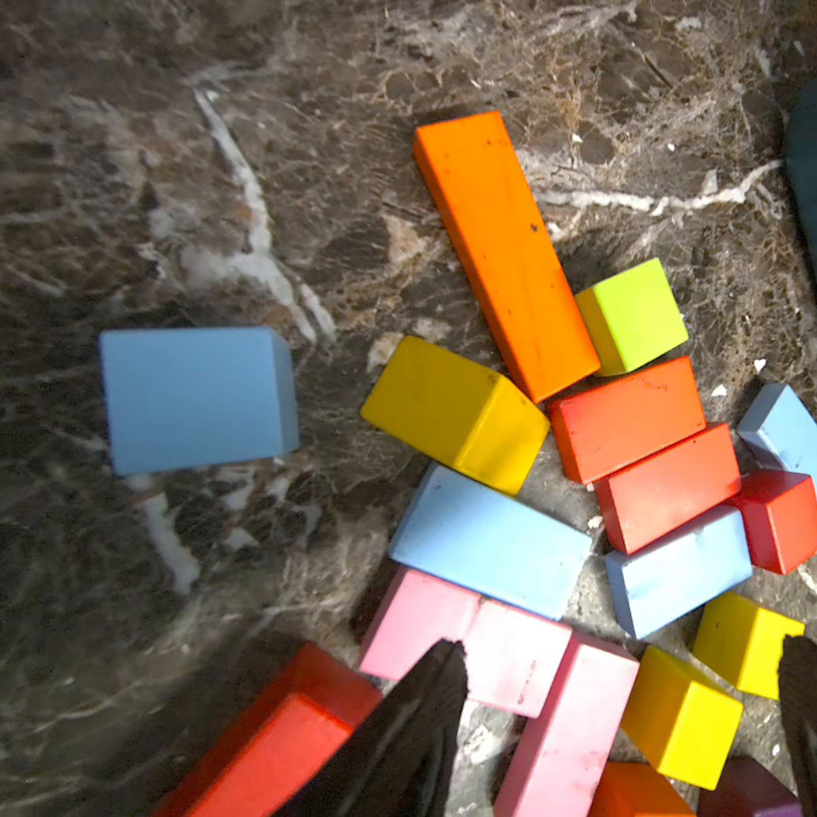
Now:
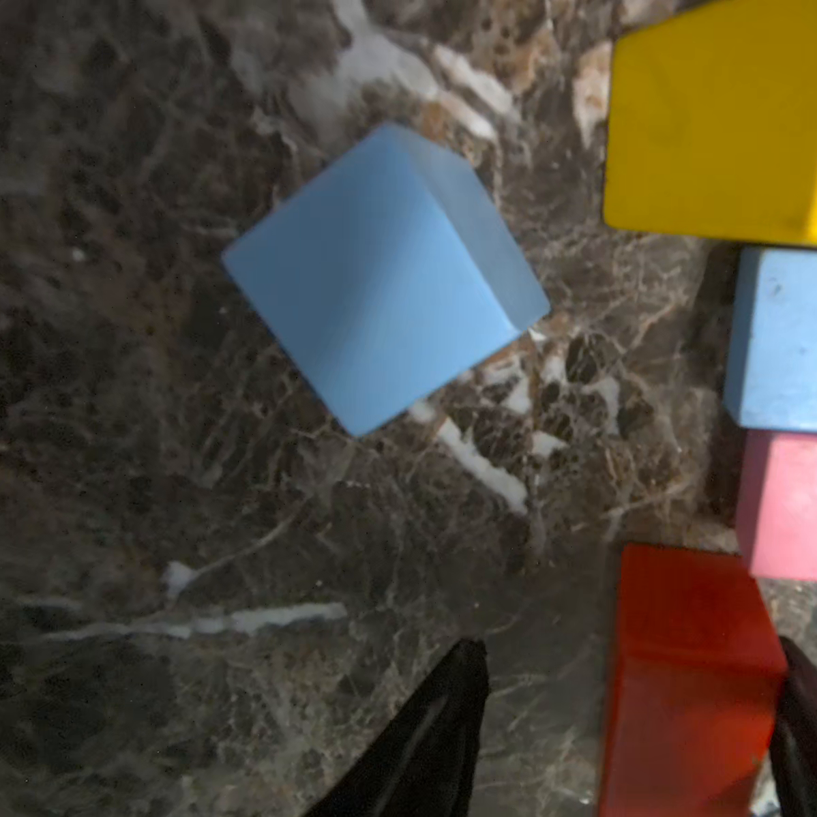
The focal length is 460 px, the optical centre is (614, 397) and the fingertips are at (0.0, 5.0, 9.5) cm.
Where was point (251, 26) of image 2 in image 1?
[183, 208]
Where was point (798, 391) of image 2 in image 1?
[431, 547]
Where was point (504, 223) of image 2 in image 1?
[294, 386]
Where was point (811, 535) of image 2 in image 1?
[410, 643]
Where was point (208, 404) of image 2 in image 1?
out of view
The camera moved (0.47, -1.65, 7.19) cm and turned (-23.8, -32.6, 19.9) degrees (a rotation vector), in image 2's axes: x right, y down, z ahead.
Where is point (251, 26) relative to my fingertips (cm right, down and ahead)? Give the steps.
Same point in image 1: (183, 208)
Lens distortion: small
Without the rotation = (183, 208) rotated by (23.8, 32.6, -19.9) degrees = (433, 153)
Shift in x = 433 − 251 = 182 px
Pixels from centre = 433 − 614 = -181 px
Depth = (focal length × move right − pixels from centre × move ahead) ÷ shift = (460 × 0.47 − (-181) × 7.19) ÷ 182 = (216.2 − (-1301.39)) ÷ 182 = 1517.59 ÷ 182 = 8.3 cm
Right of the camera ≈ -6.6 cm
Down from the camera ≈ -6.3 cm
Offset = (right, down, depth) − fingertips = (-6.6, -6.3, 8.3) − (0.0, 5.0, 9.5) = (-6.6, -11.3, -1.2) cm
Between the fingers? no
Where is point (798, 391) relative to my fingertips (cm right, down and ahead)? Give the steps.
Same point in image 1: (431, 547)
Lens distortion: small, but non-square pixels can throw off triangulation
Depth ≈ 7.8 cm
Right of the camera = (x − centre x) × depth ÷ focal length = (798 − 614) × 7.8 ÷ 460 = 3.1 cm
Down from the camera = (y − centre y) × depth ÷ focal length = (391 − 397) × 7.8 ÷ 460 = -0.1 cm
Offset = (right, down, depth) − fingertips = (3.1, -0.1, 7.8) − (0.0, 5.0, 9.5) = (3.1, -5.1, -1.7) cm
Between the fingers? no
